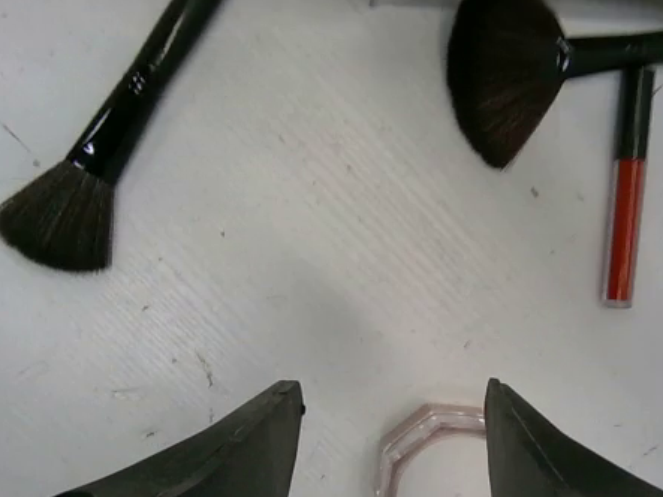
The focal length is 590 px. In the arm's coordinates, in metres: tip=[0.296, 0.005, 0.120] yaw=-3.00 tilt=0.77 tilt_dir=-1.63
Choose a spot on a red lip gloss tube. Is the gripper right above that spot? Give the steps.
Red lip gloss tube: pixel (641, 77)
Going straight down, the gripper lands at: (354, 335)
Error right in the picture: about 0.122 m
Error up in the picture: about 0.113 m
Picture right, in the arm's axes = (cos(yaw), sin(yaw)) = (cos(-3.00), sin(-3.00)) = (-0.990, -0.141)
Picture up, in the arm's axes = (-sin(yaw), cos(yaw)) = (0.141, -0.990)
Move = error right * picture right + error up * picture up = 0.122 * (-0.990, -0.141) + 0.113 * (0.141, -0.990) = (-0.105, -0.129) m
New position = tip + move = (0.296, 0.005) + (-0.105, -0.129) = (0.191, -0.124) m
Distance to move = sqrt((-0.105)^2 + (-0.129)^2) = 0.166 m
Lined up (within 0.02 m)? 0.166 >= 0.02, so no
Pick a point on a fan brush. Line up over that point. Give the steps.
Fan brush: pixel (511, 57)
Going straight down, the gripper lands at: (354, 335)
Error right in the picture: about 0.062 m
Error up in the picture: about 0.114 m
Picture right, in the arm's axes = (cos(yaw), sin(yaw)) = (cos(-3.00), sin(-3.00)) = (-0.990, -0.141)
Picture up, in the arm's axes = (-sin(yaw), cos(yaw)) = (0.141, -0.990)
Move = error right * picture right + error up * picture up = 0.062 * (-0.990, -0.141) + 0.114 * (0.141, -0.990) = (-0.045, -0.122) m
New position = tip + move = (0.296, 0.005) + (-0.045, -0.122) = (0.251, -0.117) m
Distance to move = sqrt((-0.045)^2 + (-0.122)^2) = 0.130 m
Lined up already (within 0.02 m)? 0.130 >= 0.02, so no
